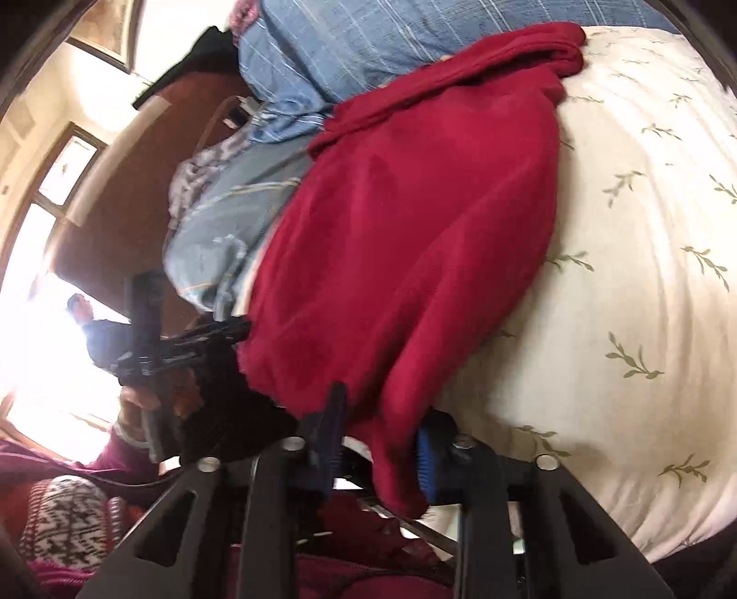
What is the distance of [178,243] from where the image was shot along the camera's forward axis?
467 millimetres

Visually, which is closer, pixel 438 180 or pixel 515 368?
pixel 515 368

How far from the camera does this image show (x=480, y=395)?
0.10 m

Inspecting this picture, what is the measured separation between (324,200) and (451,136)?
12.3 centimetres

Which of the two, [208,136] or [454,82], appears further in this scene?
[208,136]

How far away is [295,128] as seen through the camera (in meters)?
0.47

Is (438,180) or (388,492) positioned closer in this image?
(388,492)

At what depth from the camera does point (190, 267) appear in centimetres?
43.8

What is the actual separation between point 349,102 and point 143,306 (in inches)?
14.19

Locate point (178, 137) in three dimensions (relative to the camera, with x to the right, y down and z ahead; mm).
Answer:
(-501, -456, 495)

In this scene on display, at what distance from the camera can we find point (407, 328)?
11.1 centimetres

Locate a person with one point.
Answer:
[92, 332]

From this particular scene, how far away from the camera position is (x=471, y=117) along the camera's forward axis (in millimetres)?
144

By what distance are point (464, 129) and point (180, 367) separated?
30.5 centimetres

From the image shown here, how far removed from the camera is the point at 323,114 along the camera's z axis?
1.510ft

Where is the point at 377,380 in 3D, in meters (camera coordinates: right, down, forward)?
(0.002, 0.027, 0.114)

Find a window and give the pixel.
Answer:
(41, 360)

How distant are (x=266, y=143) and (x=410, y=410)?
59.3cm

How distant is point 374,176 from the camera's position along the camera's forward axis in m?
0.19
